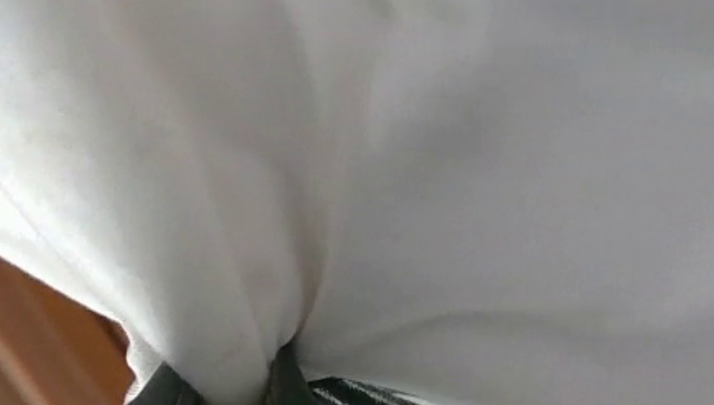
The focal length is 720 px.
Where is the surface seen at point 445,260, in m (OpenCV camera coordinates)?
(0.015, 0.011, 0.131)

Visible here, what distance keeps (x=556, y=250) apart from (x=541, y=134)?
20 millimetres

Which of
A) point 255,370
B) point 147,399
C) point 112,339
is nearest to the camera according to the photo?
point 147,399

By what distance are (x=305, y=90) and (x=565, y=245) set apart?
0.052 meters

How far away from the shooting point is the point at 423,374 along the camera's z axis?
0.136 meters

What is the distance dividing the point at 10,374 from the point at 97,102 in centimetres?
13.6

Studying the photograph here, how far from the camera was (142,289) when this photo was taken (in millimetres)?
115

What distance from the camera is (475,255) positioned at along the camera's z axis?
130mm

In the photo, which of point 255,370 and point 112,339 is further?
point 112,339

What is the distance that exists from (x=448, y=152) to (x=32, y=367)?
0.157 meters

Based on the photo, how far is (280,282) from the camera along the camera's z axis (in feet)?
0.410

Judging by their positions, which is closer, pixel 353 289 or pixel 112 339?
pixel 353 289

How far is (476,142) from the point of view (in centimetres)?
12.8

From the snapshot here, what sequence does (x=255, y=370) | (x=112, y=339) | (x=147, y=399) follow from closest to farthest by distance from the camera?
(x=147, y=399)
(x=255, y=370)
(x=112, y=339)

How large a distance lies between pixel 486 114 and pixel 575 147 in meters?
0.015

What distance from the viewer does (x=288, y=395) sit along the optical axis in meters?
0.101

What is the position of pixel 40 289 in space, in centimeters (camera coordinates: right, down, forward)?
(-10.3, 2.8, 22.2)

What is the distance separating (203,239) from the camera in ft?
0.381

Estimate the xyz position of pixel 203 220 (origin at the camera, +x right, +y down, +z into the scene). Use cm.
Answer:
(-2.5, 0.3, 11.6)

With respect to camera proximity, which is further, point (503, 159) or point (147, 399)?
point (503, 159)

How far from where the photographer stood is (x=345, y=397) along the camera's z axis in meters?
0.138

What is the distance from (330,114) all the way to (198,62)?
25 millimetres

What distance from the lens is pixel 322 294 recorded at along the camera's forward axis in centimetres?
13.3
